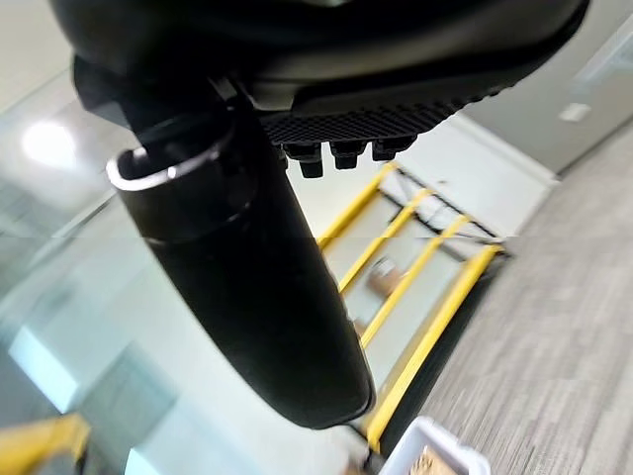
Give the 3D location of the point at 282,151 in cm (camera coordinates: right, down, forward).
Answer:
(-1.2, -3.5, 11.2)

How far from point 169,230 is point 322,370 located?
0.161 ft

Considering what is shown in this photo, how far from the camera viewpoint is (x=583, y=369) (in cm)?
106.7

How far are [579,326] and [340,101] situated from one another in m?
1.648

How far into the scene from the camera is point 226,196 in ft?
0.172

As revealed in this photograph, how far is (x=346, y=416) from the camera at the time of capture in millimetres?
85

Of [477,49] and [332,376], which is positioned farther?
[332,376]

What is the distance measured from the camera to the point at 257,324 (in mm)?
65

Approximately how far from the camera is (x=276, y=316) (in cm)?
6.5

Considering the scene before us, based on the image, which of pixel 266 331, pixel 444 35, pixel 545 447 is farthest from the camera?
pixel 545 447

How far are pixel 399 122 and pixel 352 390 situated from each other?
69 millimetres

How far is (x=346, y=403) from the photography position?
0.083 metres

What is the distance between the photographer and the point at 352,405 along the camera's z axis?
83 mm

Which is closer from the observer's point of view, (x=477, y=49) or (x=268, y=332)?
(x=477, y=49)

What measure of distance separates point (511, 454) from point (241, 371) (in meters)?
1.443

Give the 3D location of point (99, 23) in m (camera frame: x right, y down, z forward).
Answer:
(-0.029, -0.030, 0.041)

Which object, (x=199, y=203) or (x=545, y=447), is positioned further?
(x=545, y=447)

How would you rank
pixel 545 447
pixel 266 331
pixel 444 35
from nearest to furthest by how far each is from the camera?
1. pixel 444 35
2. pixel 266 331
3. pixel 545 447

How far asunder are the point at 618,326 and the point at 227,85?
1538 mm

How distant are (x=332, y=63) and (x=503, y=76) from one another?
0.095ft

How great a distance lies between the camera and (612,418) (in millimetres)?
857

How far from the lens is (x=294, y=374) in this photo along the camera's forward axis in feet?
0.242

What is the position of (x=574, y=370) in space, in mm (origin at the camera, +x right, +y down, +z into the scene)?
(960, 468, 1102)
